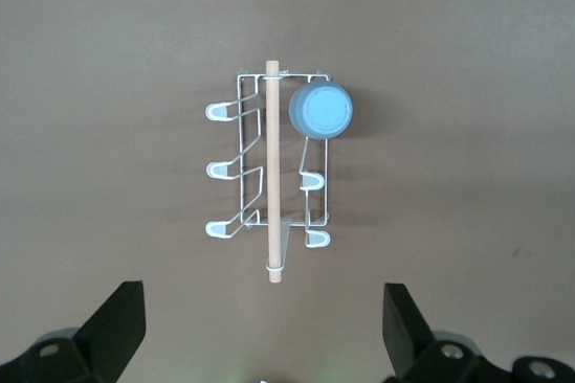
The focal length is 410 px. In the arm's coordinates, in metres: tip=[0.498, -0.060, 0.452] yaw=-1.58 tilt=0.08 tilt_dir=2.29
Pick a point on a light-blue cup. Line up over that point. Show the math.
Light-blue cup: at (319, 108)
Where the gripper would land: (301, 151)
Error right in the picture ≈ 0.026 m
Error up in the picture ≈ 0.070 m
Picture right, in the arm's axes = (cos(yaw), sin(yaw)) = (cos(-1.58), sin(-1.58)) = (-0.009, -1.000)
Picture up, in the arm's axes = (-sin(yaw), cos(yaw)) = (1.000, -0.009)
Move = error right × picture right + error up × picture up = 0.026 × (-0.009, -1.000) + 0.070 × (1.000, -0.009) = (0.070, -0.027) m
Goal = tip + move = (0.498, -0.060) + (0.070, -0.027) = (0.568, -0.087) m
Length of the move = √(0.070² + (-0.027)²) = 0.075 m
Lined up already (within 0.02 m)? 0.075 ≥ 0.02, so no
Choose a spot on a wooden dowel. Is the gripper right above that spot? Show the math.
Wooden dowel: at (272, 65)
Where the gripper would land: (301, 151)
Error right in the picture ≈ -0.022 m
Error up in the picture ≈ 0.116 m
Picture right, in the arm's axes = (cos(yaw), sin(yaw)) = (cos(-1.58), sin(-1.58)) = (-0.009, -1.000)
Picture up, in the arm's axes = (-sin(yaw), cos(yaw)) = (1.000, -0.009)
Move = error right × picture right + error up × picture up = -0.022 × (-0.009, -1.000) + 0.116 × (1.000, -0.009) = (0.116, 0.021) m
Goal = tip + move = (0.498, -0.060) + (0.116, 0.021) = (0.614, -0.039) m
Length of the move = √(0.116² + 0.021²) = 0.118 m
Lined up (within 0.02 m)? 0.118 ≥ 0.02, so no
